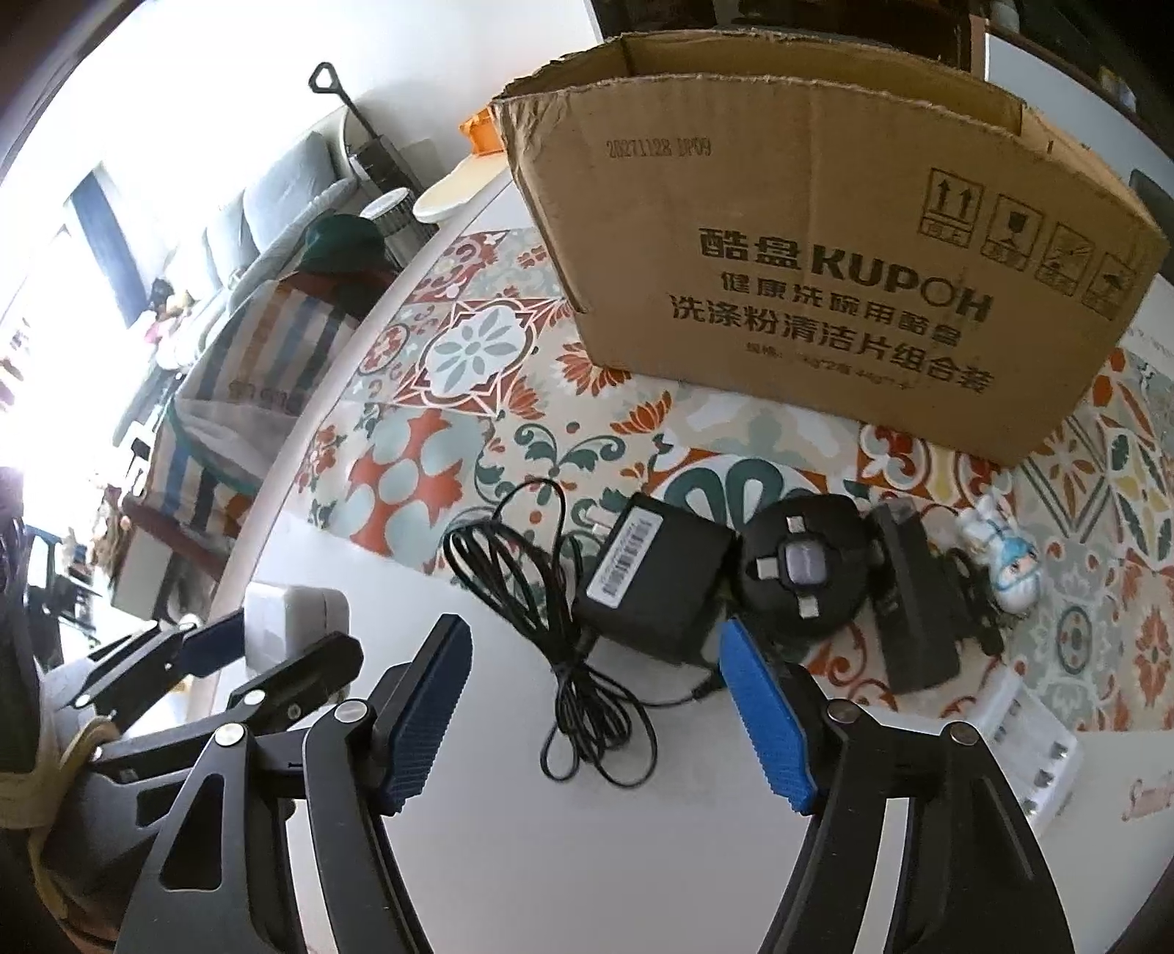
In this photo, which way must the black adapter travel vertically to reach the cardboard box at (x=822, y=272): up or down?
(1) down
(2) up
(2)
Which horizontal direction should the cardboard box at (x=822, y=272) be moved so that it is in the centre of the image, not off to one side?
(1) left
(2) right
(1)
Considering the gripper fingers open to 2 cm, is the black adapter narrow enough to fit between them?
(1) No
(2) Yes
(1)
